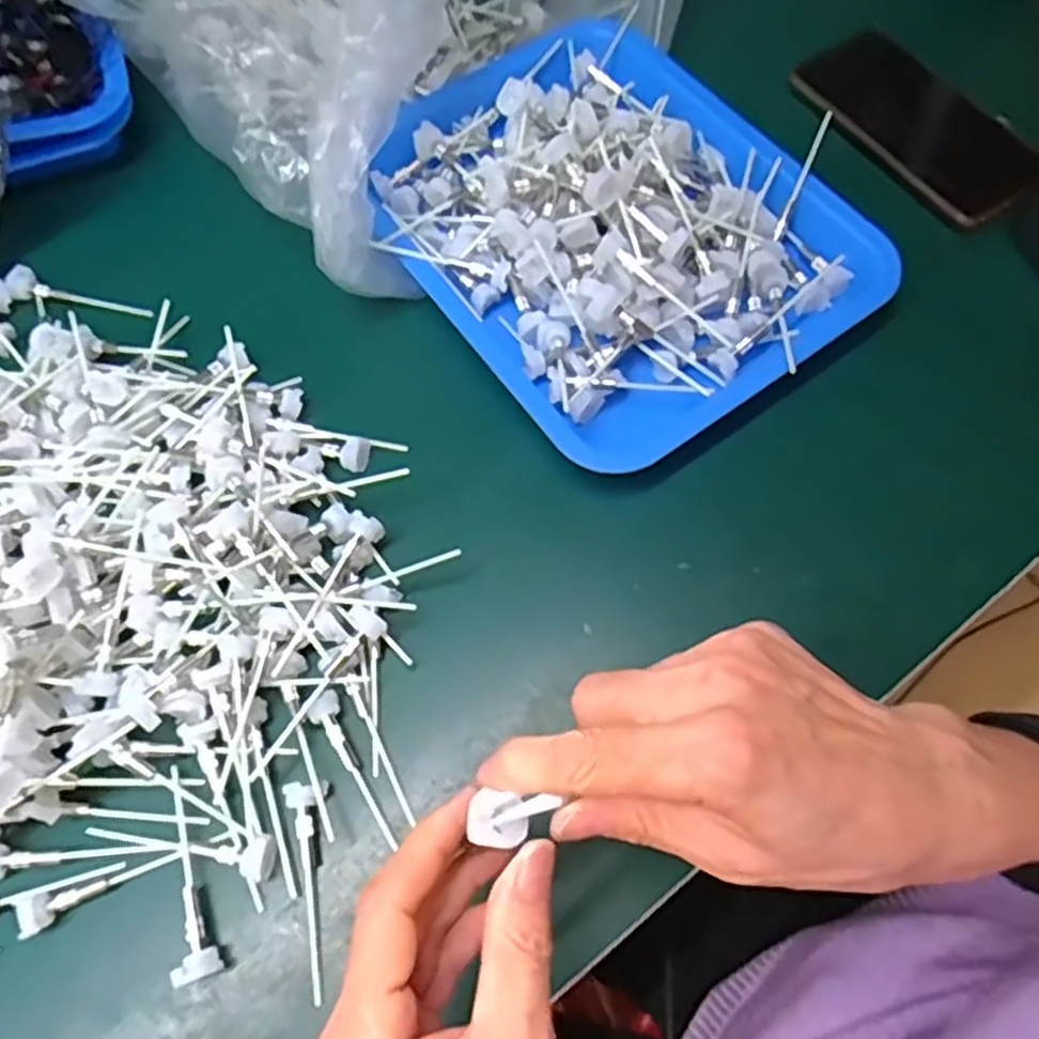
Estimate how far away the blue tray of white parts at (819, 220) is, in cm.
44.9
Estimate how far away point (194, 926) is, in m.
0.33
